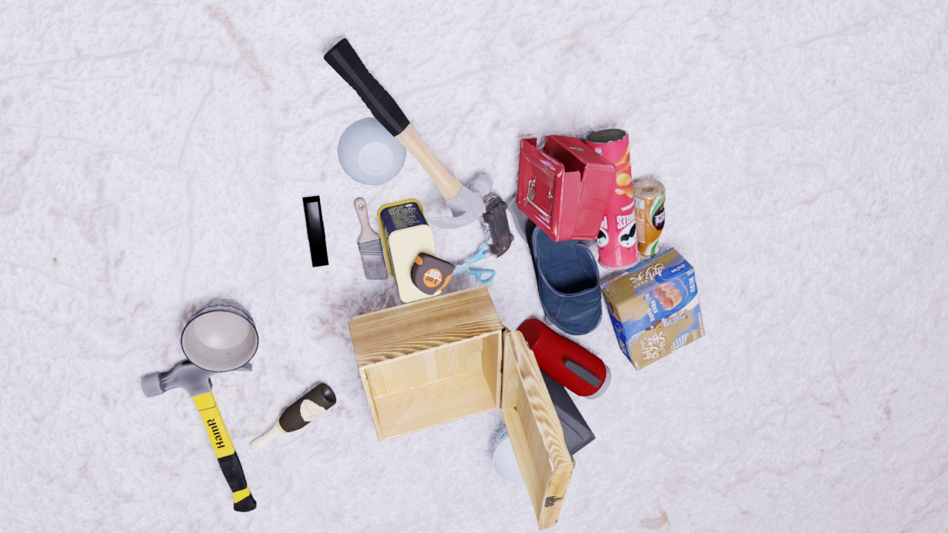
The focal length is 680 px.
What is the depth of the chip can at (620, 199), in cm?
112.8
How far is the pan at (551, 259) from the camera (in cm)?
119.1
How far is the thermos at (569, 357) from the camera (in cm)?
127.1
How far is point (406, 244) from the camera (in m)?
1.047
